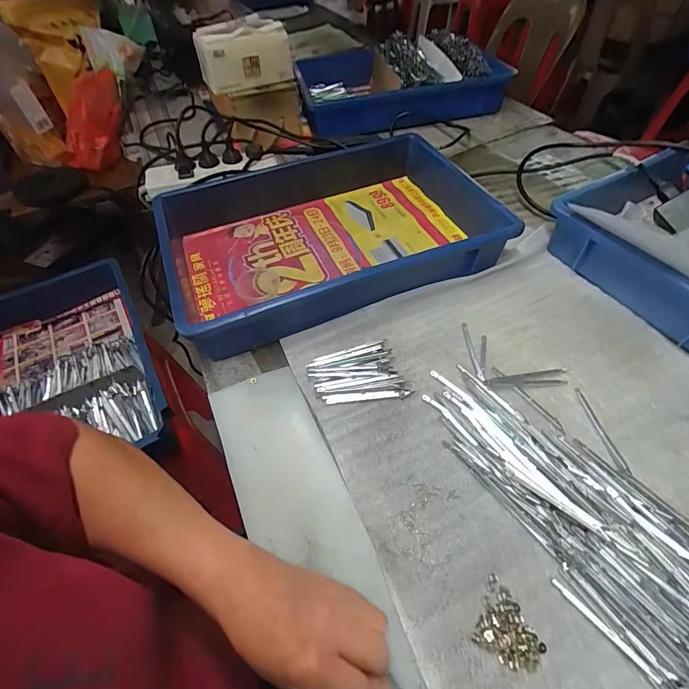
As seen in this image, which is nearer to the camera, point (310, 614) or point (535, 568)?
point (310, 614)

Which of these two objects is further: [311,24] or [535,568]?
[311,24]

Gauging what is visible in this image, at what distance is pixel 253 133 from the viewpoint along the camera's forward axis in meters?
0.655

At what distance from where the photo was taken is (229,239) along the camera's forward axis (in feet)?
1.834

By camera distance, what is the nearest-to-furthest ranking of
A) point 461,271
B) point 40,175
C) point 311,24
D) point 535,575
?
point 535,575 → point 461,271 → point 40,175 → point 311,24

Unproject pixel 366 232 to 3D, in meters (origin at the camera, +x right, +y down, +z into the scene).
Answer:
(0.033, -0.169, 0.569)

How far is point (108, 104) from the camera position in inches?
31.35

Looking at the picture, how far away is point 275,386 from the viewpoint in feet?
1.349

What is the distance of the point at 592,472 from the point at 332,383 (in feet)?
0.856

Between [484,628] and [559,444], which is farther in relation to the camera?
[559,444]

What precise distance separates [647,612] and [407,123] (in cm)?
79.0

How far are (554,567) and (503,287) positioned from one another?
31.8 centimetres

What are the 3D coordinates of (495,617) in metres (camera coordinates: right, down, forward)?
(0.115, 0.207, 0.285)

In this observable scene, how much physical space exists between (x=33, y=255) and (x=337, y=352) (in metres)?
1.508

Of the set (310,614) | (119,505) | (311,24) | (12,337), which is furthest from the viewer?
(311,24)

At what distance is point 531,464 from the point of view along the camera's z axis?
13.72 inches

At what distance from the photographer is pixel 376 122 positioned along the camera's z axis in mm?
708

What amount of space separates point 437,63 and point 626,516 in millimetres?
833

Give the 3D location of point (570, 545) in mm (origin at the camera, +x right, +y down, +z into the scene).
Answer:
(186, 165, 309)

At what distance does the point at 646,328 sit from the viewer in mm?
436

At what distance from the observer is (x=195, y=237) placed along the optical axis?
0.569m

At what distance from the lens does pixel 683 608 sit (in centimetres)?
27.0

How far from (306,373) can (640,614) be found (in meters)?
0.343
